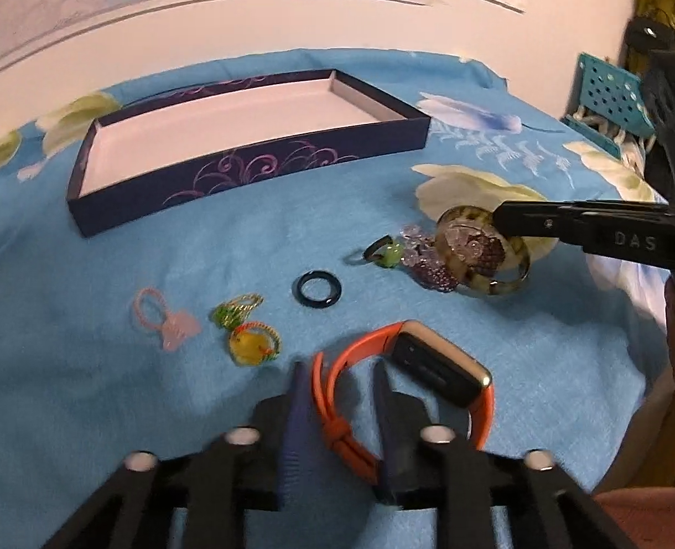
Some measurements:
- So how far away from us is pixel 240,441 in this picture? Use inches. Just the number.
= 2.8
- Which is farther away in this picture, the dark blue box at 246,171 or the smartwatch at 437,364?
= dark blue box
- Give an estimate of the distance between the dark blue box at 246,171 and the blue floral cloth at 57,370. Use inches. Just the number.
= 7.0
- I want to know how far the smartwatch at 437,364 is from pixel 301,120. Use inches. Just the number.
= 11.2
- depth of pixel 554,222
Use inches. Just the number.
= 5.9
- Any idea how far pixel 424,213 is from pixel 554,222? Use inches. Just the number.
= 3.6
